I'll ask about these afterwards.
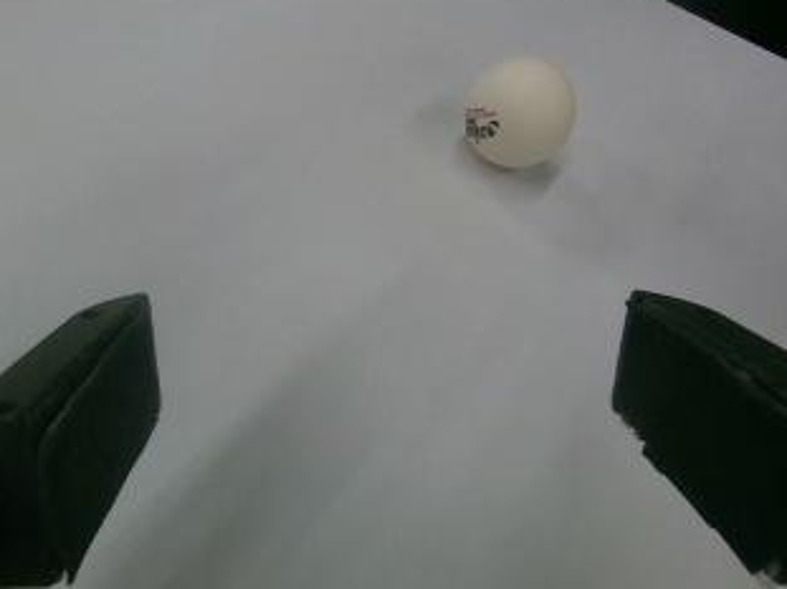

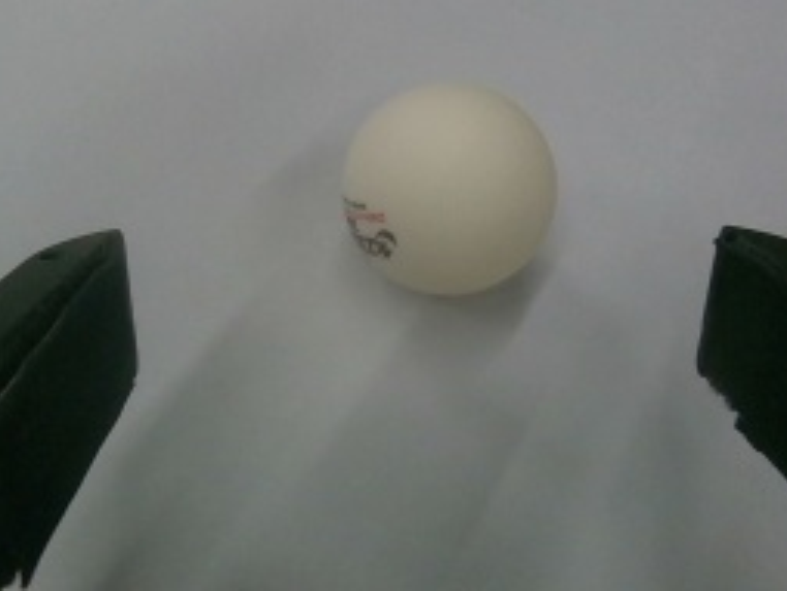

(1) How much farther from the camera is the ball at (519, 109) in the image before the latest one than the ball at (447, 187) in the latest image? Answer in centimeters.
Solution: 7.7 cm
